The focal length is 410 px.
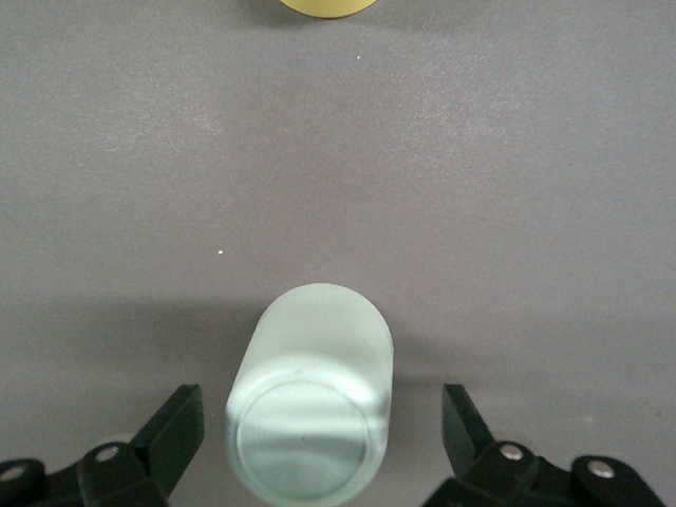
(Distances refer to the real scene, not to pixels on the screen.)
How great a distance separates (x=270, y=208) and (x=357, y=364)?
0.11 metres

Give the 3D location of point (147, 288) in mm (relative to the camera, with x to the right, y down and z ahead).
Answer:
(-103, 18, 216)

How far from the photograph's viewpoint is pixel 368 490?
0.733 ft

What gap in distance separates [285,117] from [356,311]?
103 millimetres

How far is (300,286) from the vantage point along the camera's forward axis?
0.21m

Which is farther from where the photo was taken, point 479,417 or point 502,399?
point 502,399

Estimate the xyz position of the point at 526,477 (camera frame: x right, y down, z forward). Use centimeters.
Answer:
(4.4, 5.2, 9.5)

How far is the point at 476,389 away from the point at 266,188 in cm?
15.3

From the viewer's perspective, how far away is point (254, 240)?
0.21m

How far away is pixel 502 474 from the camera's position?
9.6cm

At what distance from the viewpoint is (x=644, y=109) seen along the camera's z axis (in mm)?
204

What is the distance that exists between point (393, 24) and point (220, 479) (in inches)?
10.12

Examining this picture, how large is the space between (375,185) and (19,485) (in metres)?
0.17

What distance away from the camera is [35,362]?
0.22 metres

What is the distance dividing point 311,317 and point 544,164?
0.463 feet

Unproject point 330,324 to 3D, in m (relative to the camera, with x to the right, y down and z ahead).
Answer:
(-0.004, 0.028, 0.164)

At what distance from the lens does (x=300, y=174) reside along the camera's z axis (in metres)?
0.21

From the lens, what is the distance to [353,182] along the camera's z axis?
209 millimetres

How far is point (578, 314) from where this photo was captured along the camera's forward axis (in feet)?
0.70

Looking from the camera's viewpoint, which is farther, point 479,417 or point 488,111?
point 488,111
